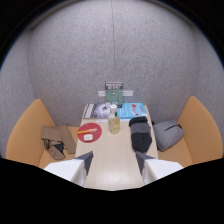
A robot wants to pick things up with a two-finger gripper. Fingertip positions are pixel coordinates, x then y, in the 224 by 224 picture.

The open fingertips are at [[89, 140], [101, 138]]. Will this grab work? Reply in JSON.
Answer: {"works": false, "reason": "finger_hits_object"}

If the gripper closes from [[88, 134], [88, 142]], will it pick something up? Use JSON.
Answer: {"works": true}

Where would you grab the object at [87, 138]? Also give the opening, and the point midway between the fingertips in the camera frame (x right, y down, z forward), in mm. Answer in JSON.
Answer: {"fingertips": [[82, 138], [95, 138]], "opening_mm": 84, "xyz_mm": [-148, 166, 528]}

